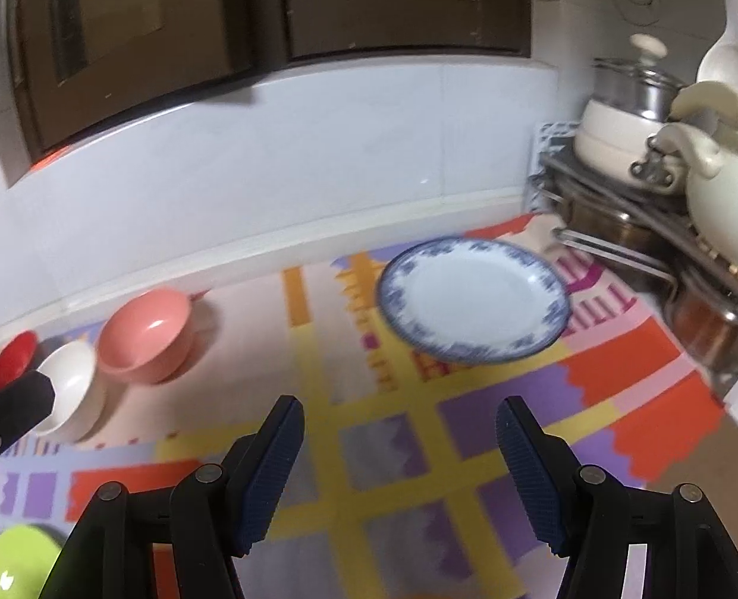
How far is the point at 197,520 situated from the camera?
2.26 inches

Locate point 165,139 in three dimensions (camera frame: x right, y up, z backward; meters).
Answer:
(-0.233, 0.179, -0.340)

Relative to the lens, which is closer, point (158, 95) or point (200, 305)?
point (158, 95)

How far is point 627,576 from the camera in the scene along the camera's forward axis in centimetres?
15.6

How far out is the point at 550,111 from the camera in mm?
430

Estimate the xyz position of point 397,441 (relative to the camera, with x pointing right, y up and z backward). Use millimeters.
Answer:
(22, -116, -284)

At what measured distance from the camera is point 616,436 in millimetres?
248

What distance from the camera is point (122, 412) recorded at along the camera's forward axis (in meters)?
0.322

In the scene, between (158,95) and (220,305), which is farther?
(220,305)

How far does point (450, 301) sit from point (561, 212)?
0.192 m

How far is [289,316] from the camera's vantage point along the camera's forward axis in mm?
412

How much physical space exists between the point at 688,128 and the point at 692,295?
178 millimetres

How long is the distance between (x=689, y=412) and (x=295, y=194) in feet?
1.652

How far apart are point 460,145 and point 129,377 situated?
18.74 inches

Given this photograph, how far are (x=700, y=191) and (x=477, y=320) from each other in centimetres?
27.2

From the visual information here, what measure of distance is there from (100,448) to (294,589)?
0.254 m

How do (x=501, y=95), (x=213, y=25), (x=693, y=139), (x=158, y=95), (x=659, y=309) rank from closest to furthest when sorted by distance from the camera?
(x=693, y=139), (x=213, y=25), (x=158, y=95), (x=659, y=309), (x=501, y=95)

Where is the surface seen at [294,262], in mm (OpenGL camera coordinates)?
(-96, 47, -463)

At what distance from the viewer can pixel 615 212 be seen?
1.102 ft

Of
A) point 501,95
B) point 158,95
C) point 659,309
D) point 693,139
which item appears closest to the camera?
point 693,139

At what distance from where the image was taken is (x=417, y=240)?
49.2 cm

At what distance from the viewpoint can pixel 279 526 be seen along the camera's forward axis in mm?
233

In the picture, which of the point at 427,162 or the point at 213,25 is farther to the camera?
the point at 427,162
